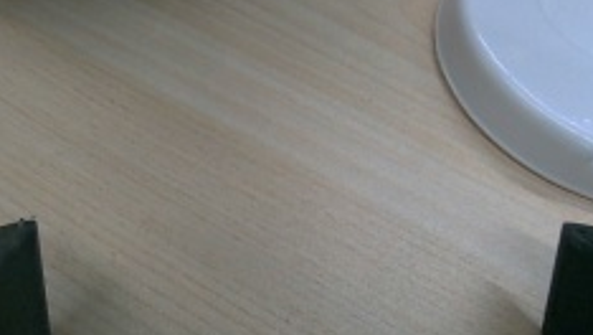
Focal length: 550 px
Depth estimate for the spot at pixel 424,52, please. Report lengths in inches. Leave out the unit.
5
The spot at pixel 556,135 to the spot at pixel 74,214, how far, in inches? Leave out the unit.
4
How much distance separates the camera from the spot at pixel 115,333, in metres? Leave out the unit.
0.09
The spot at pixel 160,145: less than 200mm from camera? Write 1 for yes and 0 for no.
1
